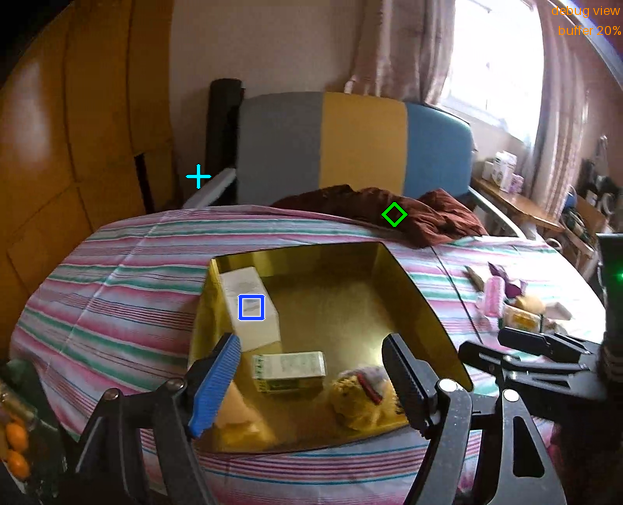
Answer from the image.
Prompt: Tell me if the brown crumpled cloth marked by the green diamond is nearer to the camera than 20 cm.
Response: no

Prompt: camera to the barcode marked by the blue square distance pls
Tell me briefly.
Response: Roughly 26.6 cm from the viewpoint.

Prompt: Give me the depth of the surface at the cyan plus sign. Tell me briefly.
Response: Around 126.4 cm.

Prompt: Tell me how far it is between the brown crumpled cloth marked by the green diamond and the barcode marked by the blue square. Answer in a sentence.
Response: The distance is about 38.1 cm.

